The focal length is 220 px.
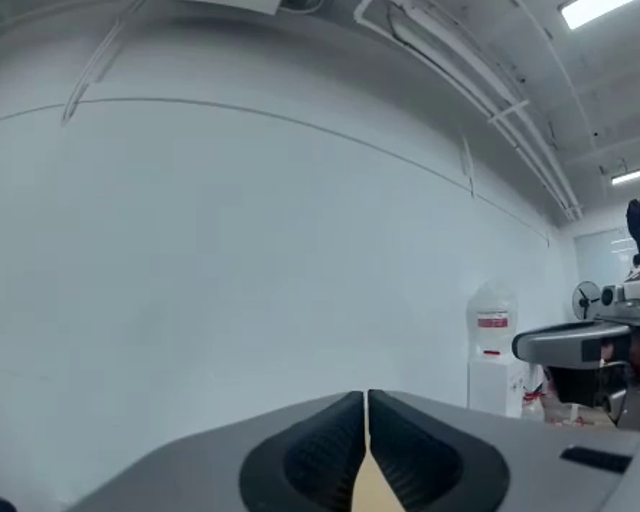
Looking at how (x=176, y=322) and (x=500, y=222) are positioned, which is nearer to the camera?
(x=176, y=322)

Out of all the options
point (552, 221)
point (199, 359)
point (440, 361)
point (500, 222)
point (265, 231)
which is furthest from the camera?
point (552, 221)

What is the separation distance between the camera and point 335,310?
0.89m

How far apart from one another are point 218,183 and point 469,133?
7.550 ft

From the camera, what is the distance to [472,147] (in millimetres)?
1710

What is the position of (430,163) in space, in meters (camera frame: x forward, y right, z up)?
(1.362, 0.753, 0.674)

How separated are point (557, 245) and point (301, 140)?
4.55 meters

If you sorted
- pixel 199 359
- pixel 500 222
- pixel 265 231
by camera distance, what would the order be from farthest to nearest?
pixel 500 222
pixel 265 231
pixel 199 359

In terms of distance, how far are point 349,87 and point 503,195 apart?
6.193 feet

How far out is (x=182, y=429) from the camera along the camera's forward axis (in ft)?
1.92

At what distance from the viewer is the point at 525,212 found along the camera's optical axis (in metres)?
2.01

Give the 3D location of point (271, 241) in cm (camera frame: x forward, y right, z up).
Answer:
(86.3, -19.0, 5.7)

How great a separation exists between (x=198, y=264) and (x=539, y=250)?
11.738 ft

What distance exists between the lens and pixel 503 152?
208.0 cm

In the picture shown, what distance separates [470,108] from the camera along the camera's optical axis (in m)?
1.90

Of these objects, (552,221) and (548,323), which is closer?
(548,323)

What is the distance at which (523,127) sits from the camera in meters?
1.33

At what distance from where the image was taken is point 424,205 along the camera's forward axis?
4.063 feet

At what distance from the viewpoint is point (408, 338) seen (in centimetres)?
98.6

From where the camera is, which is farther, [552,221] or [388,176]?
[552,221]

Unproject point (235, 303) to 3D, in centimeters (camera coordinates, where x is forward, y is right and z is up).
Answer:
(76.3, -30.6, -16.6)

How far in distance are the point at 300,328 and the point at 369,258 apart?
17.74 inches

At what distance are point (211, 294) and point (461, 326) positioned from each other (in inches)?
54.57
